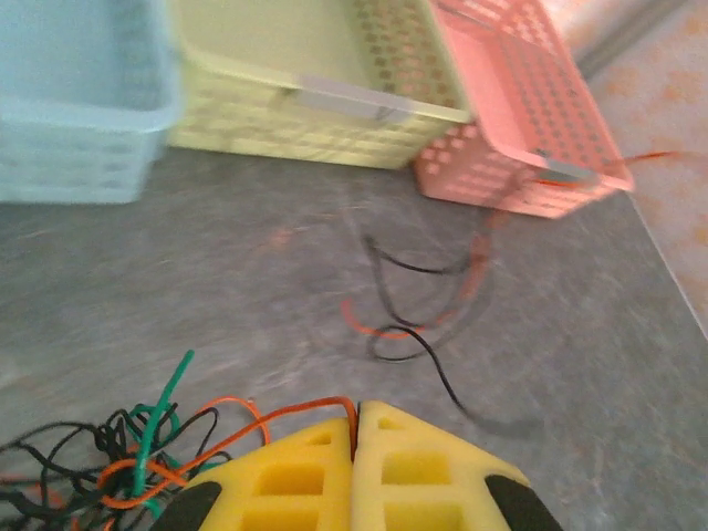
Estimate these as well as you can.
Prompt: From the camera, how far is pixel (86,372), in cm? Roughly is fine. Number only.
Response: 20

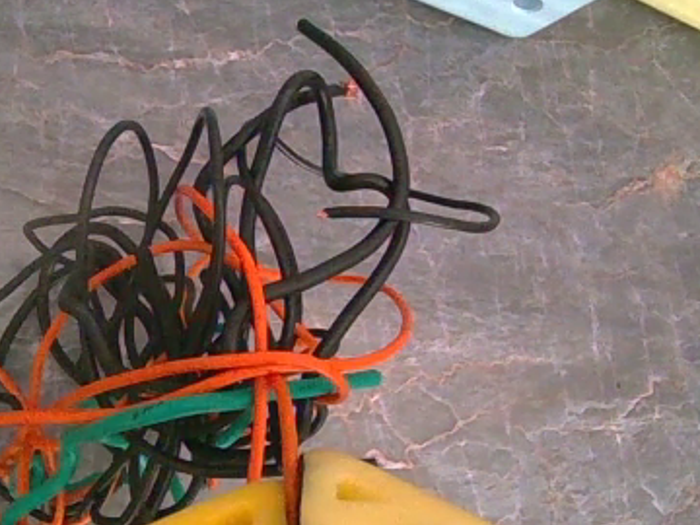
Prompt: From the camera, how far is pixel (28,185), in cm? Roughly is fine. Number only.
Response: 18

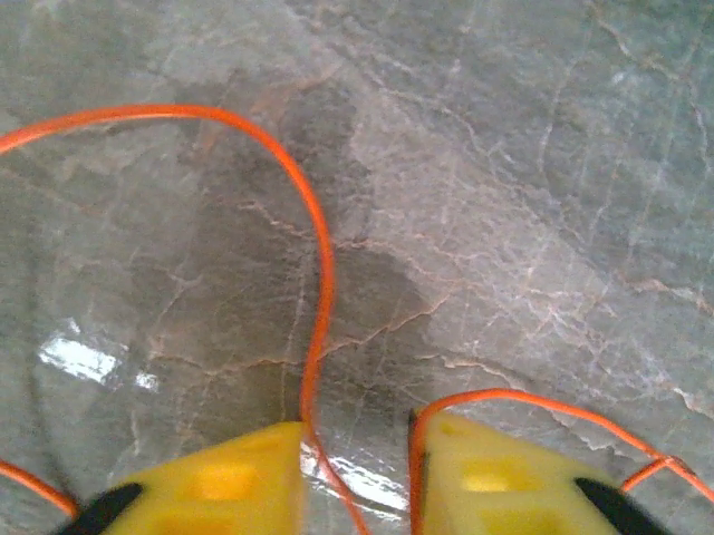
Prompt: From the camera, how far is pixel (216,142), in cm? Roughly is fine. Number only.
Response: 8

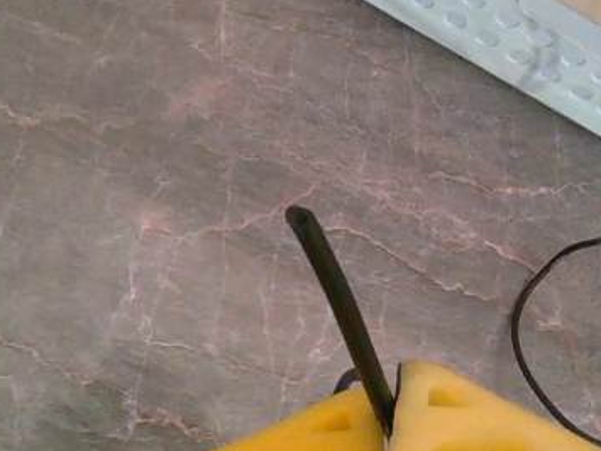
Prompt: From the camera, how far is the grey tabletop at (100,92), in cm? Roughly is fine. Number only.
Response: 23

